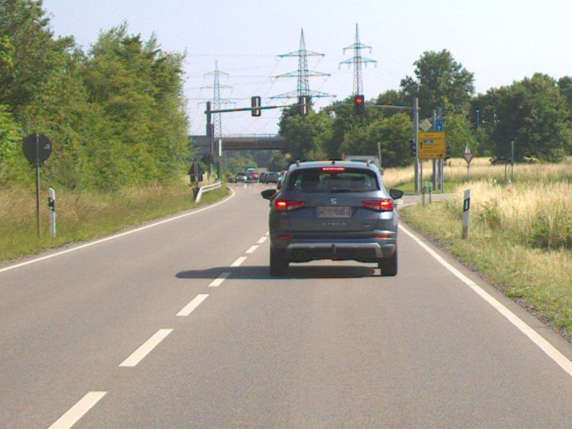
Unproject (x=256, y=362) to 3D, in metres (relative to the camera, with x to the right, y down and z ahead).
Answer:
(-0.23, 1.13, 17.84)

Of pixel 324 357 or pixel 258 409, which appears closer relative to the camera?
pixel 258 409

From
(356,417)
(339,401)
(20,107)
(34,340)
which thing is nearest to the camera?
(356,417)

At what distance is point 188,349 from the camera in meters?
19.0

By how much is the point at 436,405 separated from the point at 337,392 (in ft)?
3.49

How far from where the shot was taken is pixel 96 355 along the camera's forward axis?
18.4 meters

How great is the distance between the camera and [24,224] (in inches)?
1776

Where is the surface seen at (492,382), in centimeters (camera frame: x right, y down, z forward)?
(143, 116, 1618)

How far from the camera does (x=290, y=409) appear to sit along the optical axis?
571 inches

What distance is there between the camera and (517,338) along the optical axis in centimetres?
2017

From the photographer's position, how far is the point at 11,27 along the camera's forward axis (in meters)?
71.5

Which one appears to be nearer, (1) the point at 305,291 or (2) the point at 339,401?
(2) the point at 339,401

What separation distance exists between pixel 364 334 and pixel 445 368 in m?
3.45

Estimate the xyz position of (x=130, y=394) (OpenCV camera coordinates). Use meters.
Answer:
(-1.02, 1.17, 15.34)

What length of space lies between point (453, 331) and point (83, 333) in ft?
10.9

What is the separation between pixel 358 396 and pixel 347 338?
4.79 meters

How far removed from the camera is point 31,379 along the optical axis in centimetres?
1632

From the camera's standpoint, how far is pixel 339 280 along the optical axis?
3014 cm

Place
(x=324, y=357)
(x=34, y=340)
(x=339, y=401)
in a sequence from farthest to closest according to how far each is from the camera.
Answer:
(x=34, y=340) → (x=324, y=357) → (x=339, y=401)

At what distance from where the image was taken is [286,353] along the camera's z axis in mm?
18543

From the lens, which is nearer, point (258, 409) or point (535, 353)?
point (258, 409)

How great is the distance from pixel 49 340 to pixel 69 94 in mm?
52446

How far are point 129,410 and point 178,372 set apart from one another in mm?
2764
